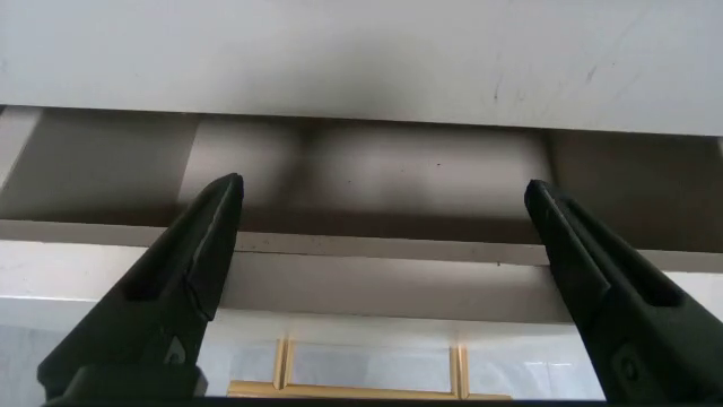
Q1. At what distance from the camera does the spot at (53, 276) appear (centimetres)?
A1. 11.8

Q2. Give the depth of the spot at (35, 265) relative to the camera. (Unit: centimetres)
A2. 12.3

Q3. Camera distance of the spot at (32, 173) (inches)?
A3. 6.7

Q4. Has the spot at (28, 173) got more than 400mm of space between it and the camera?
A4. No

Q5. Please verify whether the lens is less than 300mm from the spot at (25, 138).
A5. Yes

